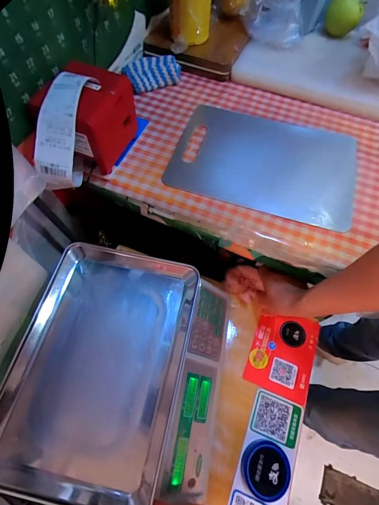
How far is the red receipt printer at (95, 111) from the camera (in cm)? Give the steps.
Edges: (47, 83), (127, 146)
True span ≈ 18.1 cm
Span in the image = sqrt((127 - 47)^2 + (146 - 83)^2) = 102 px
Focal length ≈ 270 px
Distance from the camera = focal length * true span / span in the image = 270 * 18.1 / 102 = 47.9 cm
